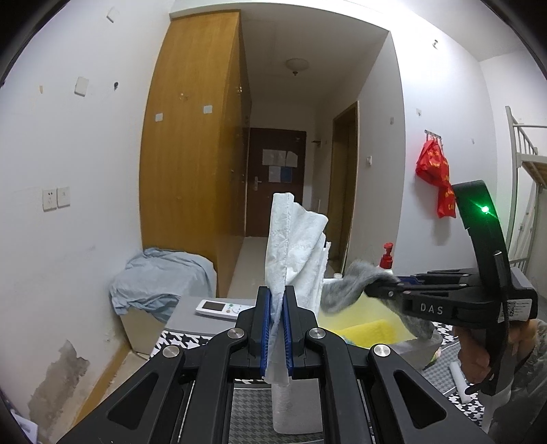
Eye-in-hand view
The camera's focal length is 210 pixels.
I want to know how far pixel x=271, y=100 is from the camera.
~329.4 centimetres
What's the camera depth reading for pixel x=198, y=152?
~121.6 centimetres
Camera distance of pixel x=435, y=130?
~114.3 centimetres
